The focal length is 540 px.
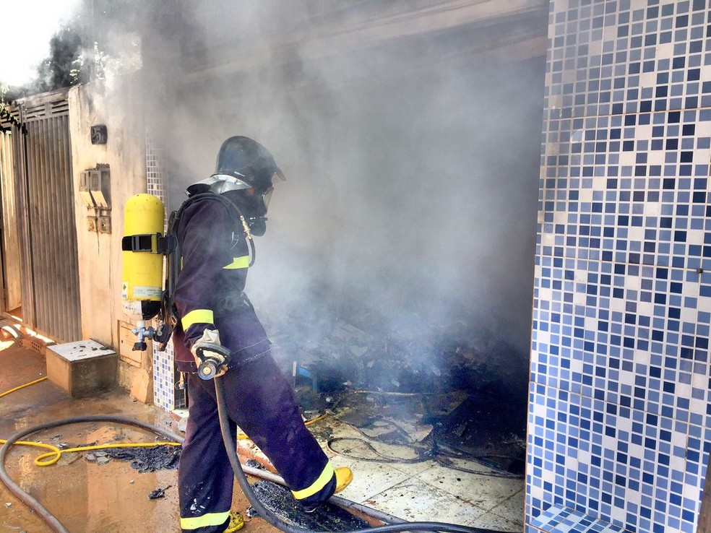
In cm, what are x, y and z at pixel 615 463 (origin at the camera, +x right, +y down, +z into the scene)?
(123, 93, 254)

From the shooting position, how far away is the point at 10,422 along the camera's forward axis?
5.70 m

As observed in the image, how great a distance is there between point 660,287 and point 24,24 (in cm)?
872

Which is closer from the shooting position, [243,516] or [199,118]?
[243,516]

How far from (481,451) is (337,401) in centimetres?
173

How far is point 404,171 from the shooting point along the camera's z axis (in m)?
7.56

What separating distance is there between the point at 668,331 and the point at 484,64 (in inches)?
156

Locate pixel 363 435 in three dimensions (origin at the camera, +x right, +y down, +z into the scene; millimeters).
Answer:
(77, 1555, 4941)

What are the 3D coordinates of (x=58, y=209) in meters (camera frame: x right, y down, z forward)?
(-4.24, -0.82, 7.67)

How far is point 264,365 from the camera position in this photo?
344 centimetres

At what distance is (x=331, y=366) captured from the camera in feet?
19.7

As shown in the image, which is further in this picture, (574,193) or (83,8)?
(83,8)

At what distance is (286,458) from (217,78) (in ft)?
12.3

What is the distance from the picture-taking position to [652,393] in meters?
2.42

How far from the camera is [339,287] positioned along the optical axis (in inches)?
309

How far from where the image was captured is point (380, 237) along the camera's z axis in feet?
25.9

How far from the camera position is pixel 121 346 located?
642 cm

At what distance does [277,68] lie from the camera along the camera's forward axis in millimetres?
5305

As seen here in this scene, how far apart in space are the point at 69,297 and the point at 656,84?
7641 millimetres

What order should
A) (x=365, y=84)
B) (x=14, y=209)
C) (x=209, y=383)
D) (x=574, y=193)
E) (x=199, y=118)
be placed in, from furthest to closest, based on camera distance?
(x=14, y=209)
(x=365, y=84)
(x=199, y=118)
(x=209, y=383)
(x=574, y=193)

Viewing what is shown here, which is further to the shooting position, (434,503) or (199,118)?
(199,118)

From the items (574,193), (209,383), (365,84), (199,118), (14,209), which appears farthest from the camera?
(14,209)

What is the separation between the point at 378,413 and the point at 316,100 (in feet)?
13.3
